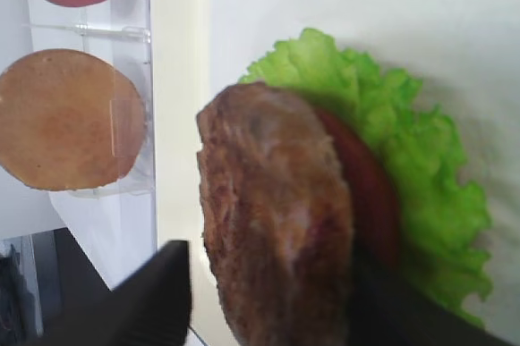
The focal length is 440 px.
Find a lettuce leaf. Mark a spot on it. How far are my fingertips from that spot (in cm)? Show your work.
Where the fingertips would meet: at (265, 261), depth ≈ 12.2 cm
Lettuce leaf: at (417, 146), depth ≈ 11.1 cm
Forward = object depth - fingertip depth = 11.1 - 12.2 = -1.1 cm
Right of the fingertips ≈ 3.8 cm
Down from the fingertips ≈ -3.2 cm
Straight-line distance = √(forward² + right² + down²) = √((-1.1)² + 3.8² + (-3.2)²) = 5.1 cm
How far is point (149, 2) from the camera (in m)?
0.230
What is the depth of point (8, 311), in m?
1.138
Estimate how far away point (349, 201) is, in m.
0.102
